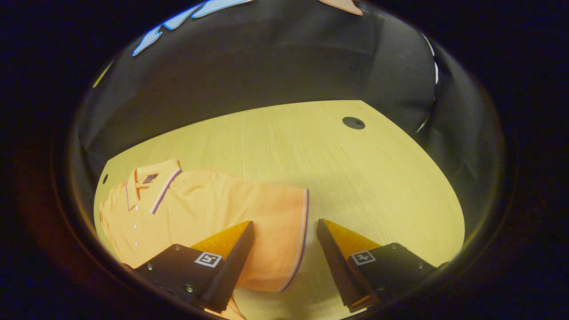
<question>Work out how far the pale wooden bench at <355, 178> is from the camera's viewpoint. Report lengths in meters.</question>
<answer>From the lens, the pale wooden bench at <355, 178> is about 0.181 m away.</answer>
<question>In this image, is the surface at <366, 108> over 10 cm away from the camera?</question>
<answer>yes</answer>
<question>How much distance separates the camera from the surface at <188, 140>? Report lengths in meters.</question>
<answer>The z-distance from the camera to the surface at <188, 140> is 0.269 m.</answer>
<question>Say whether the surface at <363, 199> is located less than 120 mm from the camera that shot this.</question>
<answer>no</answer>
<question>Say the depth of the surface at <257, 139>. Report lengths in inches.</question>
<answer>The camera is separated from the surface at <257, 139> by 9.8 in.</answer>
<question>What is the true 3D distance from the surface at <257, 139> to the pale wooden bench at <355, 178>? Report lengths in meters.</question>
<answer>The Euclidean distance from the surface at <257, 139> to the pale wooden bench at <355, 178> measures 0.180 m.</answer>
